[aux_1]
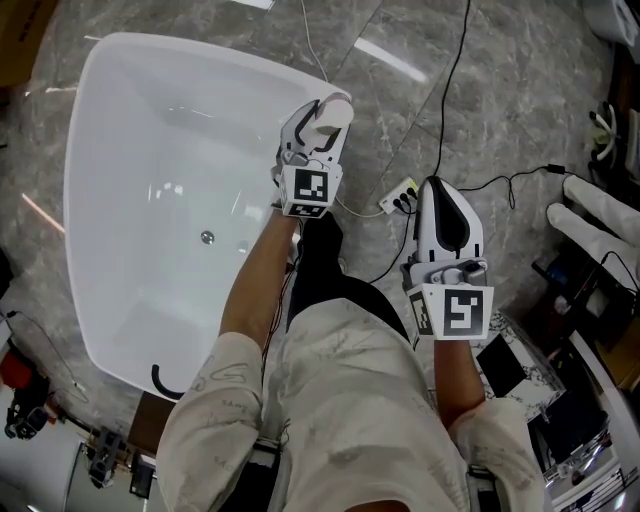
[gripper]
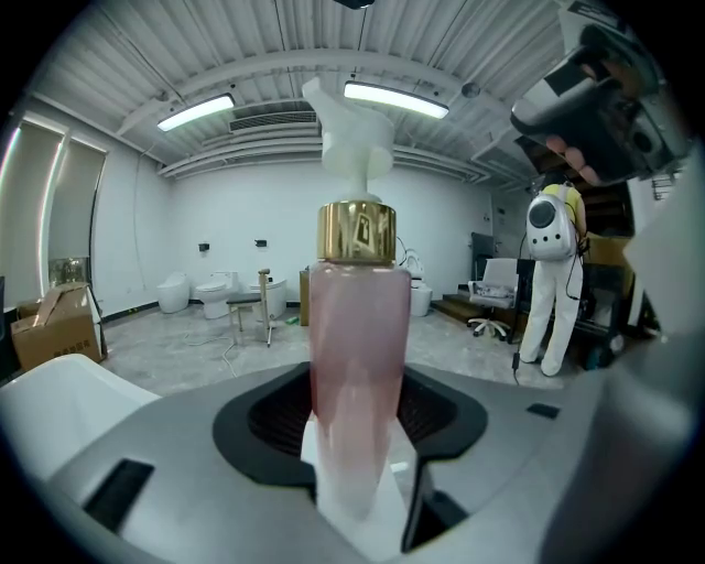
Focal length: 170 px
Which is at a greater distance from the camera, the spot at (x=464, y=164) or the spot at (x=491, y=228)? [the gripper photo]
spot at (x=491, y=228)
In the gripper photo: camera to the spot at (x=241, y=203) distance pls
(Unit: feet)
8.0
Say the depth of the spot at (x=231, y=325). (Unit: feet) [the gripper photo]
4.6
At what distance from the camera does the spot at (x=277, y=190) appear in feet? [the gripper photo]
8.2
